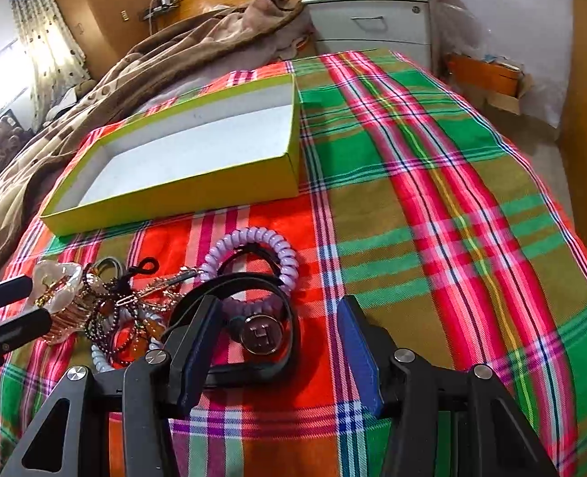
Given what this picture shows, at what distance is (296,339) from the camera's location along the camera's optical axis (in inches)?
4.43

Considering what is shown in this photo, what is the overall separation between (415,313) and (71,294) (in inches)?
7.55

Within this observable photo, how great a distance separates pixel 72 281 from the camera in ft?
0.432

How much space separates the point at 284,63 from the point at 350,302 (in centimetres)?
37.3

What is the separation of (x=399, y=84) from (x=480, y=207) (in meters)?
0.181

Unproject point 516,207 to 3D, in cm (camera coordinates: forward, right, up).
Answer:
(13.6, 14.4, 1.9)

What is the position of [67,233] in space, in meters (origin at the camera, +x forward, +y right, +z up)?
(0.220, -0.234, 0.004)

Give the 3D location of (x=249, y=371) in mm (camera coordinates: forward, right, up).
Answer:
(108, -18, -56)

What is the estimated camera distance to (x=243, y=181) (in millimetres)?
168

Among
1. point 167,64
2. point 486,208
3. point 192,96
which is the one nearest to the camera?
point 486,208

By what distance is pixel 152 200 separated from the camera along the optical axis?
0.180 metres

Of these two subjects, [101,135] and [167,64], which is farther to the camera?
[167,64]

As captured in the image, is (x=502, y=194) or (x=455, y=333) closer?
(x=455, y=333)

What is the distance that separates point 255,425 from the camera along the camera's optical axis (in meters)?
0.100

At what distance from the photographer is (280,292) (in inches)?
4.82

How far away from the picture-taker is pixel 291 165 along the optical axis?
0.160m

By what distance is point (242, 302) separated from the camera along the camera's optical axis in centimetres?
13.4

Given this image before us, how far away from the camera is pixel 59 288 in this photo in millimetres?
134

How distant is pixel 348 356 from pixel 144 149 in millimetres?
315

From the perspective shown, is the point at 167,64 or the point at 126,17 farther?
the point at 126,17

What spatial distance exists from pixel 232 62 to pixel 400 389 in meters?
0.761

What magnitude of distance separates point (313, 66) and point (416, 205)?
10.73 inches

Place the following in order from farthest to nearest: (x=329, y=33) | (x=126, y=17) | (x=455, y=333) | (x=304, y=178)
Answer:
(x=126, y=17) → (x=329, y=33) → (x=304, y=178) → (x=455, y=333)
